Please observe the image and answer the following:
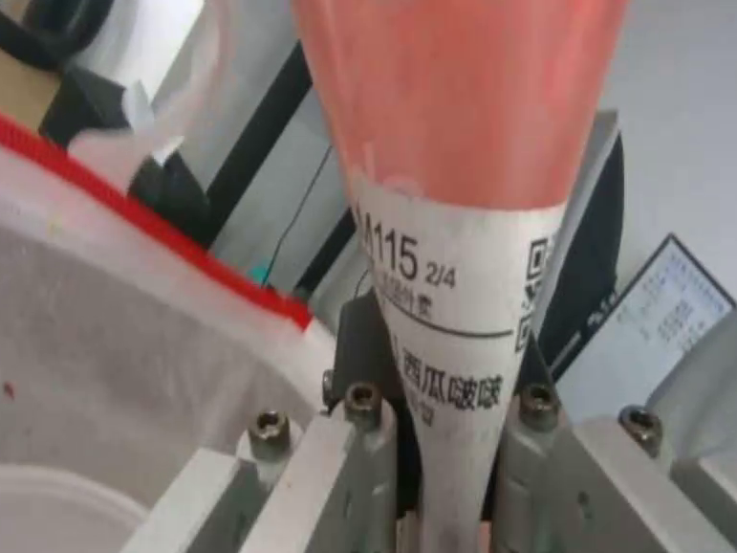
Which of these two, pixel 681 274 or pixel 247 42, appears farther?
pixel 681 274

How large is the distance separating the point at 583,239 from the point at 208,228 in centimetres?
103.5

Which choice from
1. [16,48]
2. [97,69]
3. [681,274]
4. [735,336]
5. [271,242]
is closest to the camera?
[735,336]

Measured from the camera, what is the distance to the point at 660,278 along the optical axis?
1982 millimetres

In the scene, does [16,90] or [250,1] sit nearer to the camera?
[16,90]

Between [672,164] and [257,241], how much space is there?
2.02 m

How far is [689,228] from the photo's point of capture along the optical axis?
2113mm

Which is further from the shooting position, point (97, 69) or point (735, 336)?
point (97, 69)

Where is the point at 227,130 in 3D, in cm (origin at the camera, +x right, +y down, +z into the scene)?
(-27.2, -21.2, 92.1)

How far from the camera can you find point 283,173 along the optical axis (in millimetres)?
1050

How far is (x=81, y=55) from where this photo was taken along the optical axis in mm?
816

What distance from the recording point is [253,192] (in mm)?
1009

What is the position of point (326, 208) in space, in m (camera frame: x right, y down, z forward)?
(-0.111, -0.138, 1.271)

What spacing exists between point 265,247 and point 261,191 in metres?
0.16

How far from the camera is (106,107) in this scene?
65.3 cm

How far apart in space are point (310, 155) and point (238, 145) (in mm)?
252

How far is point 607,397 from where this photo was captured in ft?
6.86

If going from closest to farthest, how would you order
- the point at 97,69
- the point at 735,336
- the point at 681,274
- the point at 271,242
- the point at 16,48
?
the point at 735,336 → the point at 16,48 → the point at 97,69 → the point at 271,242 → the point at 681,274

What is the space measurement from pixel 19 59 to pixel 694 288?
231.6cm

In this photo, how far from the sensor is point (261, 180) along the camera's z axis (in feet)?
3.28

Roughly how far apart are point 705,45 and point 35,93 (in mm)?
2535

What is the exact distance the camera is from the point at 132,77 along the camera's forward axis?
2.640 ft

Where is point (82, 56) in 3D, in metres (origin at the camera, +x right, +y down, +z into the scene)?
(-0.489, -0.282, 0.818)
